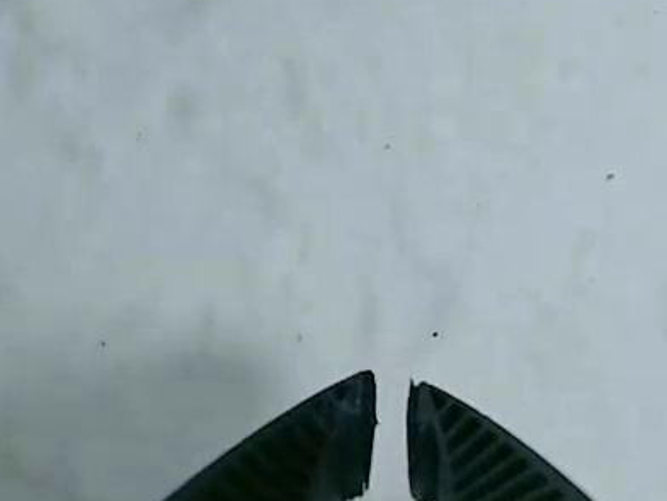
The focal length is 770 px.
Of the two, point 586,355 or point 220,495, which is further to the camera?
point 586,355

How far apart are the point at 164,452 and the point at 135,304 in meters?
0.032

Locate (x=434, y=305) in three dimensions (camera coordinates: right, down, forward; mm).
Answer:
(24, 13, 183)

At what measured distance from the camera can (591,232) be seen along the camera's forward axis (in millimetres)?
197

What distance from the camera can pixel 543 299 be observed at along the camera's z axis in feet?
0.625

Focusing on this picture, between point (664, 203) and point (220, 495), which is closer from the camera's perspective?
point (220, 495)

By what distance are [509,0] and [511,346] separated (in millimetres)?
92

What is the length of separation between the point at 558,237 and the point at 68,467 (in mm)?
125

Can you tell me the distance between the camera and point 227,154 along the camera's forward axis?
0.181m

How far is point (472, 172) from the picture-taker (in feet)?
0.630

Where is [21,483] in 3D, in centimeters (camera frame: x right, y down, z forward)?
(-6.0, 4.5, 15.7)

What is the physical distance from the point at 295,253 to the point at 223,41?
5.2cm

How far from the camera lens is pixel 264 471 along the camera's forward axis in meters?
0.108

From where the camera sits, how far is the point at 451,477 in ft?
0.346

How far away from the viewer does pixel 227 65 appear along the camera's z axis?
0.606 ft

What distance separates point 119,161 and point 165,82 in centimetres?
2.1

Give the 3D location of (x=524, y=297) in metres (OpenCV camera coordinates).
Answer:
(0.048, 0.012, 0.189)

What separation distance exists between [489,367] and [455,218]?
37mm

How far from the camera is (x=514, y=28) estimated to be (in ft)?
0.661

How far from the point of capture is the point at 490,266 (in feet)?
0.618

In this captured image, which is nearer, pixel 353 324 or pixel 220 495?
pixel 220 495
